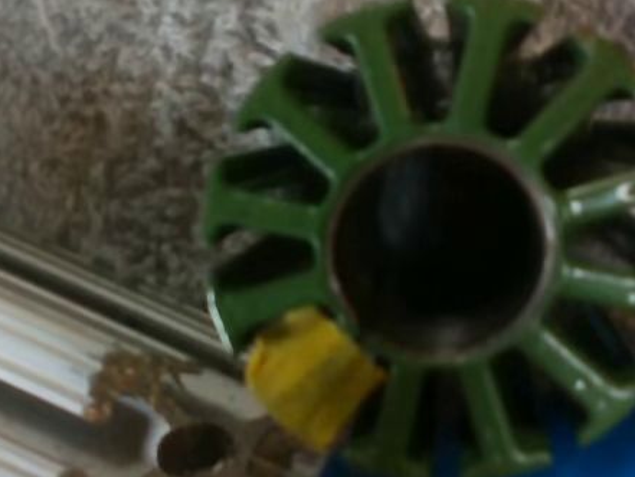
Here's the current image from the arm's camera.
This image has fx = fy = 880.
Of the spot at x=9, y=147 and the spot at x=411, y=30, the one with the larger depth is the spot at x=9, y=147.
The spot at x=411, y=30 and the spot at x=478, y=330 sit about 2.6 cm from each other.
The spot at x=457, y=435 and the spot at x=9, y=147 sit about 6.1 cm from each other.
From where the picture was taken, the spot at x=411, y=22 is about 7.7 cm away.
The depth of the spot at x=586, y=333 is 7.5 cm.
